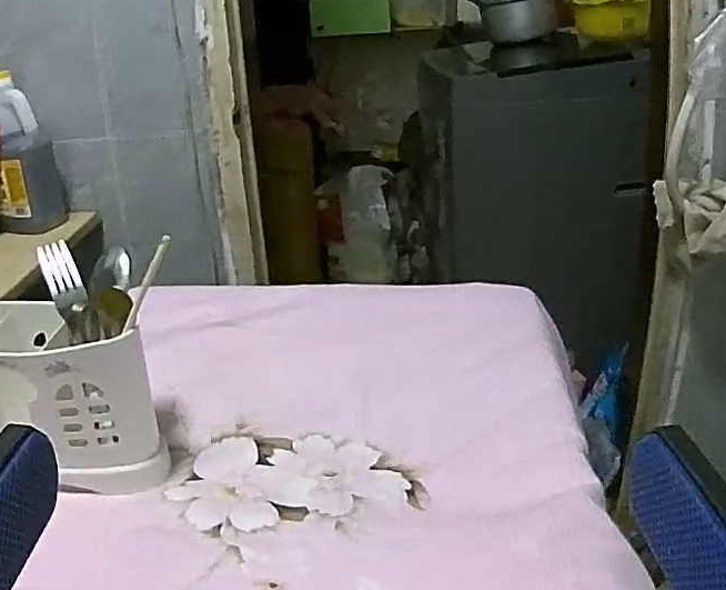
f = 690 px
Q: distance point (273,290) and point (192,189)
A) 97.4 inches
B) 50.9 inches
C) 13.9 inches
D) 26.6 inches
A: C
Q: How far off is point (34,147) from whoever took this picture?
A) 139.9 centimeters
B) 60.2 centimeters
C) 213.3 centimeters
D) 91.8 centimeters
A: D
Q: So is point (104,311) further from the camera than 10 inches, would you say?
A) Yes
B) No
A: A
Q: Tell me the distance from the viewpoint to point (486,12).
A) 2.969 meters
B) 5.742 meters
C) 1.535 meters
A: C
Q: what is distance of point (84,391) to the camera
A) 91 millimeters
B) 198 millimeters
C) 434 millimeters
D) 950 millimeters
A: C
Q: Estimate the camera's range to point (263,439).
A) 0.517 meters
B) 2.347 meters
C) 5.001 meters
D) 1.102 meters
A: A
